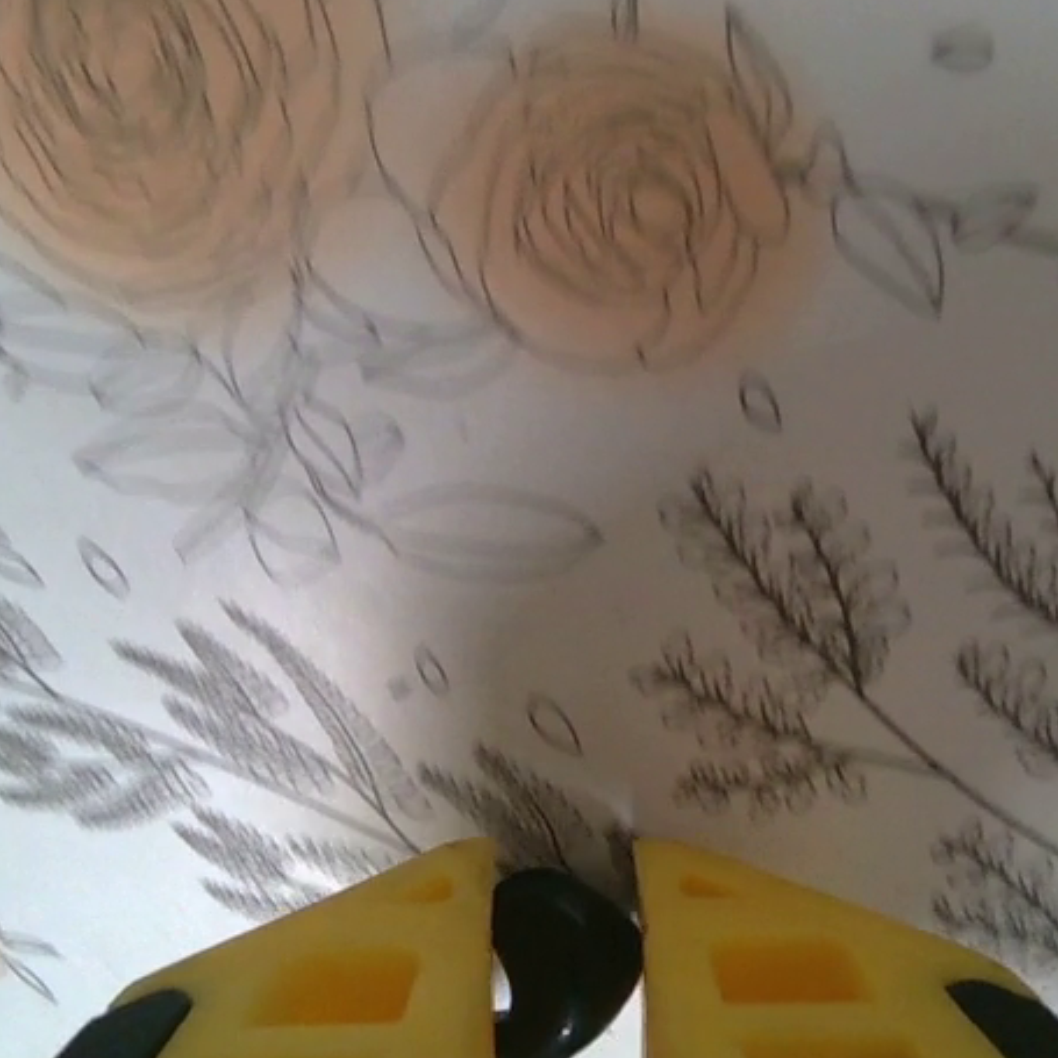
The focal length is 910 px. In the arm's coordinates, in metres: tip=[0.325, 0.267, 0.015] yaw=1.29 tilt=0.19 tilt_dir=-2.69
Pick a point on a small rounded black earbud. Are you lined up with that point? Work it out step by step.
Small rounded black earbud: at (559, 970)
Where the gripper would land: (564, 884)
Offset right in the picture ≈ 0.000 m
Offset up in the picture ≈ -0.007 m
Picture right, in the arm's axes = (cos(yaw), sin(yaw)) = (cos(1.29), sin(1.29)) = (0.277, 0.961)
Picture up, in the arm's axes = (-sin(yaw), cos(yaw)) = (-0.961, 0.277)
Move = offset right · picture right + offset up · picture up = 0.000 · (0.277, 0.961) + (-0.007) · (-0.961, 0.277) = (0.007, -0.002) m
New position = tip + move = (0.325, 0.267) + (0.007, -0.002) = (0.332, 0.265) m
Length of the move = √(0.007² + (-0.002)²) = 0.007 m
Lined up (within 0.02 m)? 0.007 < 0.02, so yes
